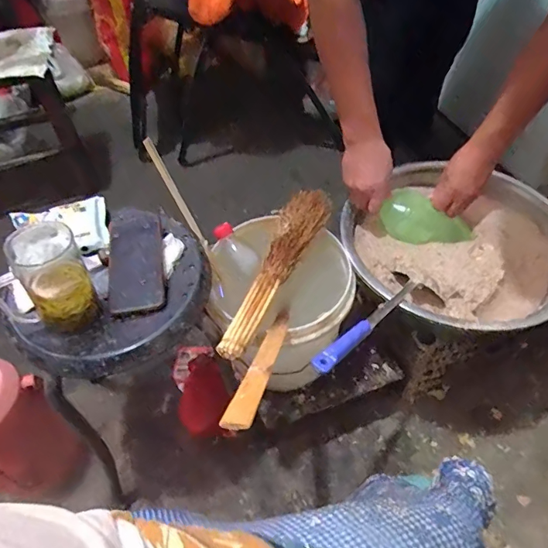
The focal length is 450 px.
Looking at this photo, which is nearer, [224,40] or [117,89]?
[224,40]

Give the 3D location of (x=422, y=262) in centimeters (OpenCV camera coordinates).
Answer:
(27.0, -2.0, 81.9)

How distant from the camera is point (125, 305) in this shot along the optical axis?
621 millimetres

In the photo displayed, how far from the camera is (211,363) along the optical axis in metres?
0.827

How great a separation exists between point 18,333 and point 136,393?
19.39 inches

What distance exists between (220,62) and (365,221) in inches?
39.93

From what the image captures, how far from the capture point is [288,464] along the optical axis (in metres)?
0.951

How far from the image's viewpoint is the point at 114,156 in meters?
1.440

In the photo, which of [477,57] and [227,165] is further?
[227,165]

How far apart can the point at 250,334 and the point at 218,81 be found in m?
1.245

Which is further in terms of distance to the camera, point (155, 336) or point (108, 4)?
point (108, 4)

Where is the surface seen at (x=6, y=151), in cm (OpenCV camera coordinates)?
(-94.6, -43.4, 158.7)

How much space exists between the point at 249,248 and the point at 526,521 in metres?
0.742

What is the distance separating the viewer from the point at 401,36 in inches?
43.85

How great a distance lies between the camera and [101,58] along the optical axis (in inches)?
63.29

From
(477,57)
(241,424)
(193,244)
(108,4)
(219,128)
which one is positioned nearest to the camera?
(241,424)

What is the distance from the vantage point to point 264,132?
1863 mm

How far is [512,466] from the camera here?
90.7 cm

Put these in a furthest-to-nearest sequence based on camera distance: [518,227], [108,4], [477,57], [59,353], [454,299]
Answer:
[108,4] > [477,57] > [518,227] > [454,299] > [59,353]

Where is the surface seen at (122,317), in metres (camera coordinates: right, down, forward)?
(-0.207, 0.060, 0.612)

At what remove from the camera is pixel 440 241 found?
84.8 cm

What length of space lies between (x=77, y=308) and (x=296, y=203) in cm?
39.6

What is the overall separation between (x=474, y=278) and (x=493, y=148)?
0.223 metres
